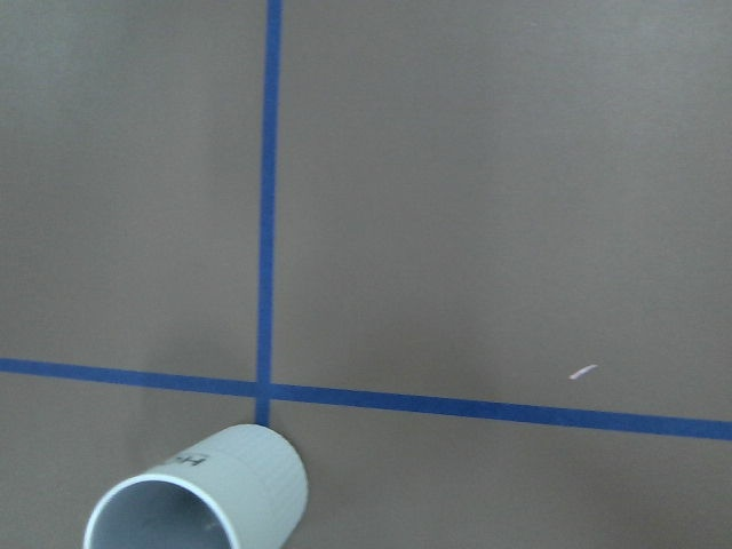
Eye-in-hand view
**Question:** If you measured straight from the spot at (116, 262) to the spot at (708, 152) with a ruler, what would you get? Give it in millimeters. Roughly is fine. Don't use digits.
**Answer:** Three hundred sixty-four millimetres

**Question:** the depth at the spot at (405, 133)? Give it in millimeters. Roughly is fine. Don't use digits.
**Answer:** Three hundred fourteen millimetres

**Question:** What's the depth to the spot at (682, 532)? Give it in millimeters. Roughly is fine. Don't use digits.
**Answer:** Two hundred eighty-three millimetres

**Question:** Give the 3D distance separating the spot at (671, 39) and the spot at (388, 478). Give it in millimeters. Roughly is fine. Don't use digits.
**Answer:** Two hundred ninety-three millimetres

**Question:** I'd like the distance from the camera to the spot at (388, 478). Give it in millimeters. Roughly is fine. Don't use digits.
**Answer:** Three hundred eighteen millimetres

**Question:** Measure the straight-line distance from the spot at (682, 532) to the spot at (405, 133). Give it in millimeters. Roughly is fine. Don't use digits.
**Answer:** Two hundred sixty-nine millimetres

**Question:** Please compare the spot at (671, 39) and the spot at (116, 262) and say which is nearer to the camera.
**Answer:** The spot at (671, 39)

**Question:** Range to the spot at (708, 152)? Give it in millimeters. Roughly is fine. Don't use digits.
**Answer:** Two hundred seventy-eight millimetres

